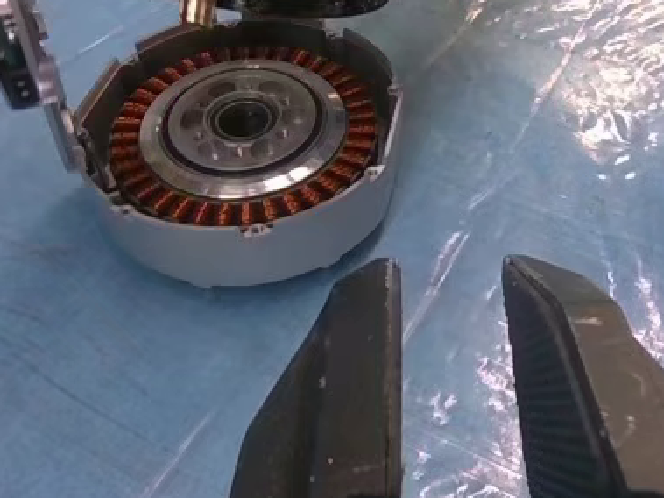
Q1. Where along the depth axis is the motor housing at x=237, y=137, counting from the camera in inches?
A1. 7.6 in

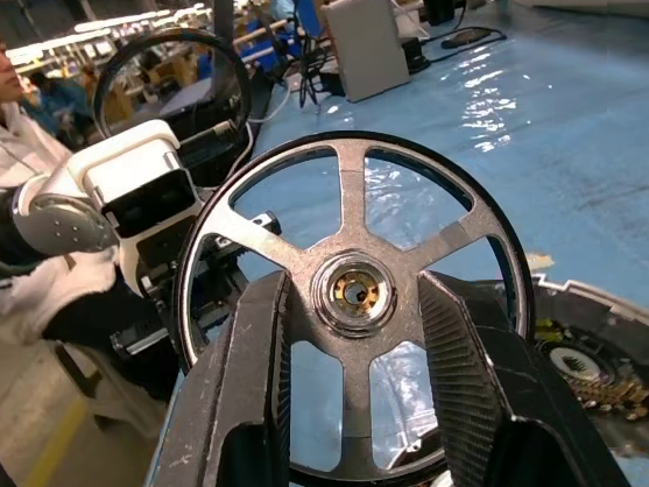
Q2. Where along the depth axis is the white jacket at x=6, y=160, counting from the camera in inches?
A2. 34.3 in

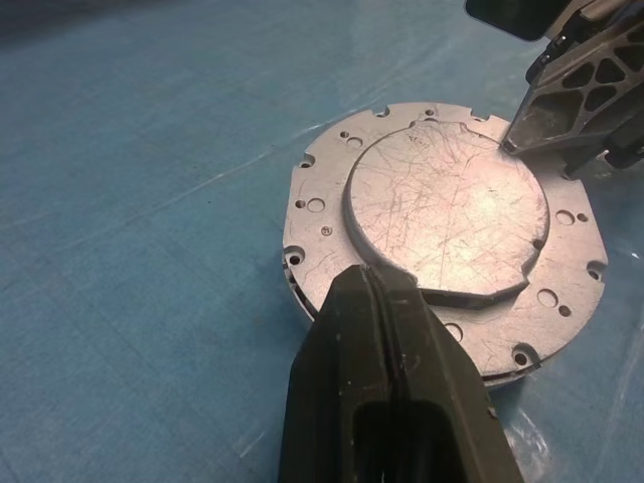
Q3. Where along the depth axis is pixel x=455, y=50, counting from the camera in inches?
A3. 12.0 in

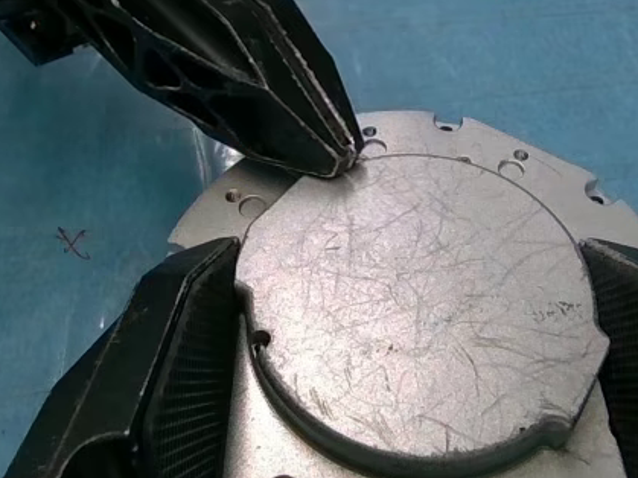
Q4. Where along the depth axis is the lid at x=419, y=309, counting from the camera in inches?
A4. 3.5 in

